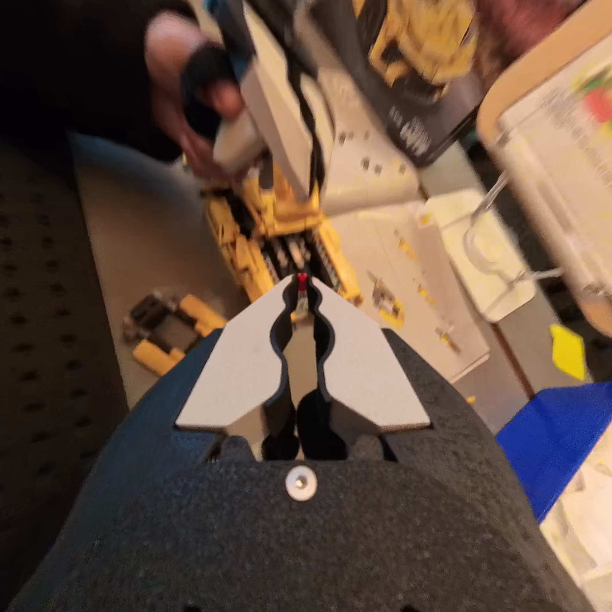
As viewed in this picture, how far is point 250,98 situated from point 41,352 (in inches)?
8.73

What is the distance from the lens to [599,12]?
0.25 m

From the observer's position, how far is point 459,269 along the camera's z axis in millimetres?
406

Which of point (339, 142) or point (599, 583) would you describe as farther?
point (339, 142)

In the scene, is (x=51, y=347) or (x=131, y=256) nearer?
(x=51, y=347)

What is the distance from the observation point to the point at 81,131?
23.4 cm

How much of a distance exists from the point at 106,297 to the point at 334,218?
261 millimetres

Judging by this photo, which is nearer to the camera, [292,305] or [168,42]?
[292,305]

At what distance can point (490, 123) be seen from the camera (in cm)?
31.6

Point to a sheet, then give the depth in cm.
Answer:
(546, 99), 27.9 cm

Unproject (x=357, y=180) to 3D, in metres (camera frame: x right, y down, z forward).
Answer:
(0.069, -0.169, 0.347)

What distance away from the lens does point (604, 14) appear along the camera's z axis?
0.812 ft

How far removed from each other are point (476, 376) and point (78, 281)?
18.38 inches

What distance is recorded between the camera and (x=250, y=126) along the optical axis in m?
0.13

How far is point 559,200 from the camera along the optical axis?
28.2cm

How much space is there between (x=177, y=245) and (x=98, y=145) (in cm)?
13.4

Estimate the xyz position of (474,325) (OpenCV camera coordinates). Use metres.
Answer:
(0.252, 0.029, 0.385)

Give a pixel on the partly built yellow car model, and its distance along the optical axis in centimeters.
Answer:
(285, 238), 26.2 centimeters

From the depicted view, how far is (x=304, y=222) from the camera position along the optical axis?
24.8 centimetres

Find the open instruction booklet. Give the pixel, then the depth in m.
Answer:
[397, 265], 0.357 m
